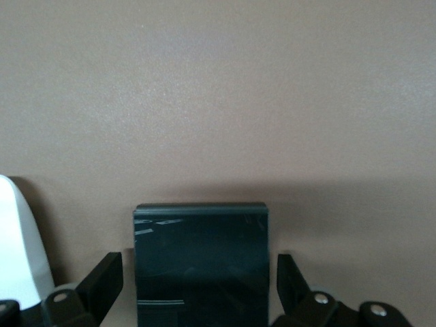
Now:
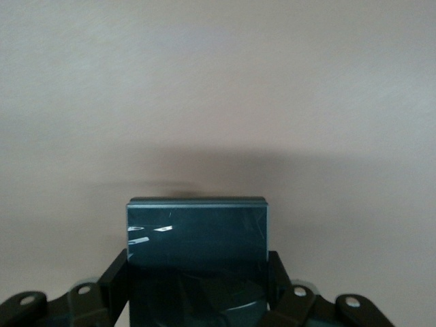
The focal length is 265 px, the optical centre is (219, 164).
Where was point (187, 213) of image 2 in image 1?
moved
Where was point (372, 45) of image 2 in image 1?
out of view
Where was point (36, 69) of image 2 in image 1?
out of view
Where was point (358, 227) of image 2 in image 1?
out of view
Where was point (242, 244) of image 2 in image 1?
moved
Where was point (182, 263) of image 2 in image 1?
moved
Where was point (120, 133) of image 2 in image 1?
[289, 25]
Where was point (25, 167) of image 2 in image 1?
[186, 88]
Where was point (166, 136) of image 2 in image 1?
[344, 17]
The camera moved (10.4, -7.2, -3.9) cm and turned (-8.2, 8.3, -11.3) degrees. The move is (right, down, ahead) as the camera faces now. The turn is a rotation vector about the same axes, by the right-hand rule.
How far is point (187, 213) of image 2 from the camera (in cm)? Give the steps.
In image 1: it moved, so can't triangulate
Depth ≈ 13.0 cm
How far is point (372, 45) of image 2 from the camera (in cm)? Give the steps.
In image 1: out of view, so can't triangulate
Depth ≈ 18.8 cm
